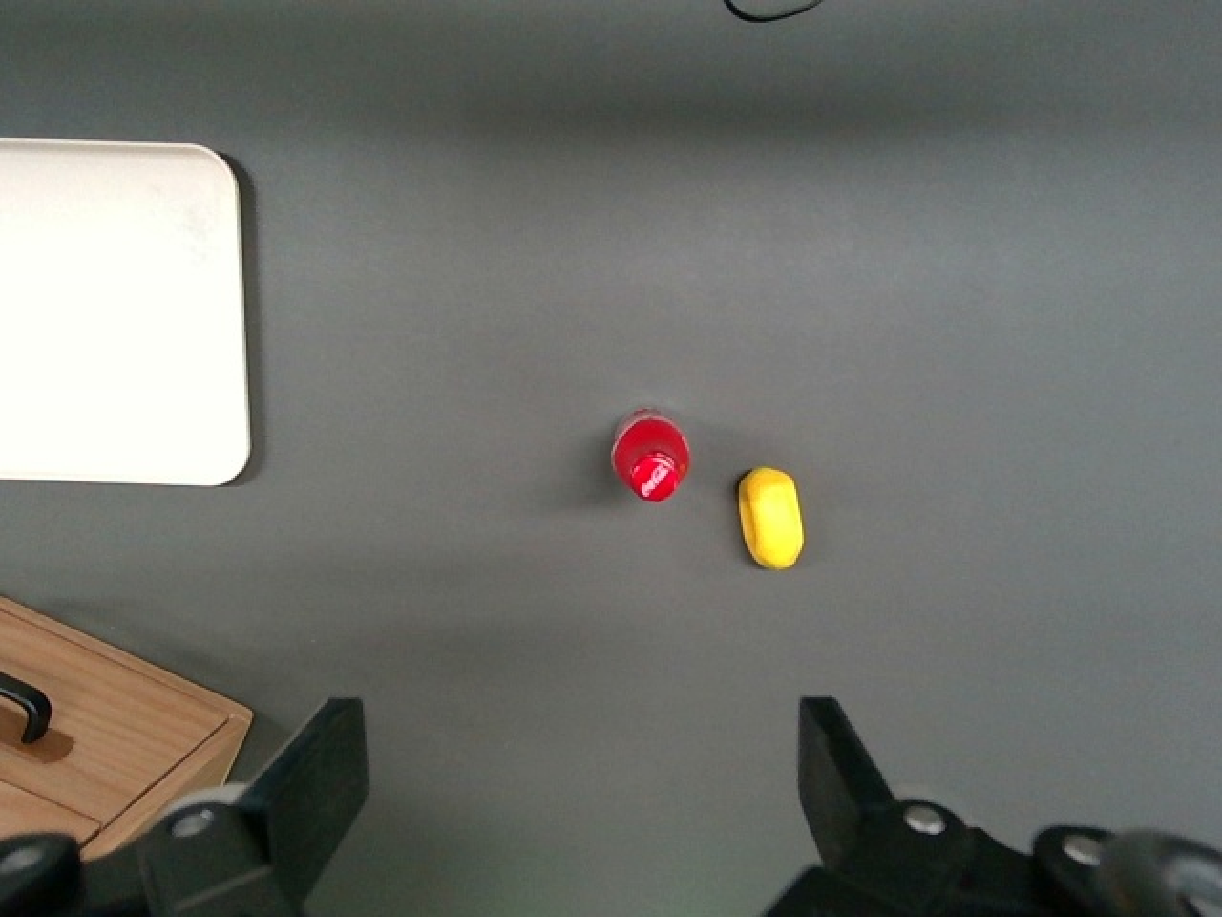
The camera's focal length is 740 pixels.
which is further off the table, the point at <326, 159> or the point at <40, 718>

It's the point at <40, 718>.

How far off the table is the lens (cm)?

It's 59.7 cm up.

